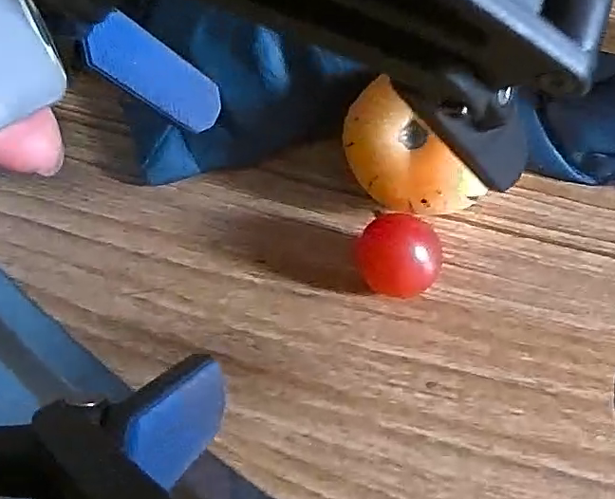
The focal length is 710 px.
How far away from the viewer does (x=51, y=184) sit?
25.2 centimetres

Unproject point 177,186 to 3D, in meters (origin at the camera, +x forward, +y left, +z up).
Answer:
(0.242, 0.045, 0.021)

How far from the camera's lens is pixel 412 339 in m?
0.198

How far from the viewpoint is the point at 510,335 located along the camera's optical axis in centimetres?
19.4

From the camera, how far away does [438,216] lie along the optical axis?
219 mm

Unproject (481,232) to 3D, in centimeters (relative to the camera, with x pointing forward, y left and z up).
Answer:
(21.4, -5.3, 0.5)

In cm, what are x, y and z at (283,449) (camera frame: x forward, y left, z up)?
(18.6, 0.7, -5.4)

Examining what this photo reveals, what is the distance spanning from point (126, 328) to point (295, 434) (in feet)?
0.208

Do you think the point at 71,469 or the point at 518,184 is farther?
the point at 518,184

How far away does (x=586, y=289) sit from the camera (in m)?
0.197

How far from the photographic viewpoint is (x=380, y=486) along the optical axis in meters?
0.177

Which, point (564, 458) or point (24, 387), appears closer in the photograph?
point (564, 458)

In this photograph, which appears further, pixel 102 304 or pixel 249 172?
pixel 249 172

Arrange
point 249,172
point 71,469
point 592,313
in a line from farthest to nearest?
1. point 249,172
2. point 592,313
3. point 71,469

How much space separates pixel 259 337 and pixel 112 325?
48mm

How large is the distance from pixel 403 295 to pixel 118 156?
122 millimetres

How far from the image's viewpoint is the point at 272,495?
0.589 feet

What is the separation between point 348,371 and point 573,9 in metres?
0.130

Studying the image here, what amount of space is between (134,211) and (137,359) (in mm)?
56

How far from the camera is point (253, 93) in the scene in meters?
0.229

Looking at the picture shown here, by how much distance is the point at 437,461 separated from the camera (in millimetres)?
177

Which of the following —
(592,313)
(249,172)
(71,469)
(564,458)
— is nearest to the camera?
(71,469)
